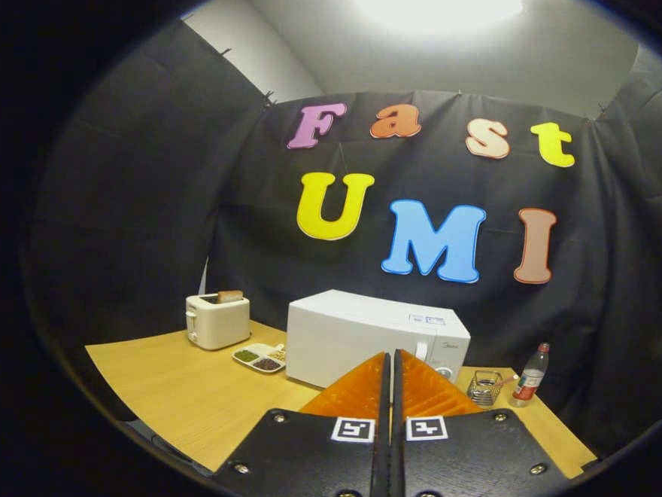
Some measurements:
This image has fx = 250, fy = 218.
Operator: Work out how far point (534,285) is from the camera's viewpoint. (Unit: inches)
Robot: 23.6 inches.
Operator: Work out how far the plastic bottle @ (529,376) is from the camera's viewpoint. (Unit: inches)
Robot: 13.7 inches.
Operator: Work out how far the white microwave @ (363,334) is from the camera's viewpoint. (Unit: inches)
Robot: 18.3 inches.
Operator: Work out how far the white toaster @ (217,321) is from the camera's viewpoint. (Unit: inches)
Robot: 25.4 inches.
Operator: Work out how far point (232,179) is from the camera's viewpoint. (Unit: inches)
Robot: 46.4 inches.
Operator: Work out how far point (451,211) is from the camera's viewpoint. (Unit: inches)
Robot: 29.8 inches.
